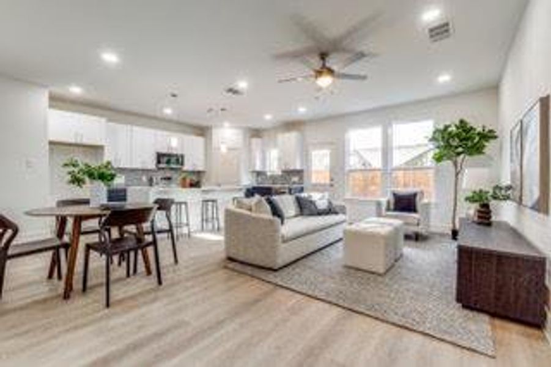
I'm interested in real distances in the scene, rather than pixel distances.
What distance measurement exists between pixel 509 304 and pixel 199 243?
13.7 feet

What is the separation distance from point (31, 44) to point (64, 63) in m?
0.55

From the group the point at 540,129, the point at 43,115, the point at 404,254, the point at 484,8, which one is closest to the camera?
the point at 540,129

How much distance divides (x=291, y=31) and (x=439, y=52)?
80.7 inches

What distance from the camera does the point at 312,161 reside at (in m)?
7.88

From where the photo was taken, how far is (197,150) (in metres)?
8.12

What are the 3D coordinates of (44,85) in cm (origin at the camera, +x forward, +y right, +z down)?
(492, -402, -171)

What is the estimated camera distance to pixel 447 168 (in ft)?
18.8

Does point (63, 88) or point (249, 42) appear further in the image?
point (63, 88)

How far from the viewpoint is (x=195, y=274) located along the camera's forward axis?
3.38 metres

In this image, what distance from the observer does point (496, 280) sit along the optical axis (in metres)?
2.29

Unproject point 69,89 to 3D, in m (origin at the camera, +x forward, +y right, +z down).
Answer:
(5.16, -3.76, -1.71)

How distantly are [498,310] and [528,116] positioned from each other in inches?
70.1

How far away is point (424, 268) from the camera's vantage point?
3.50 metres

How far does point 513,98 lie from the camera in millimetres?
3648

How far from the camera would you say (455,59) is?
3930 mm

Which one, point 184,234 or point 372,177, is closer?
point 184,234

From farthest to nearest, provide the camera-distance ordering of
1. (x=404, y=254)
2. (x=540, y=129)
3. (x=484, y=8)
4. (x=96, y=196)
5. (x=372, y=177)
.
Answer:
(x=372, y=177)
(x=404, y=254)
(x=96, y=196)
(x=484, y=8)
(x=540, y=129)

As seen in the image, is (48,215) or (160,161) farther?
(160,161)

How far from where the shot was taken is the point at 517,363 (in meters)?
1.78

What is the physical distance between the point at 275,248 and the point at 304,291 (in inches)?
27.9

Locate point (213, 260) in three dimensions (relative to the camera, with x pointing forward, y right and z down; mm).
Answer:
(3957, -863, 1072)

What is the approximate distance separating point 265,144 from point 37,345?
7584mm
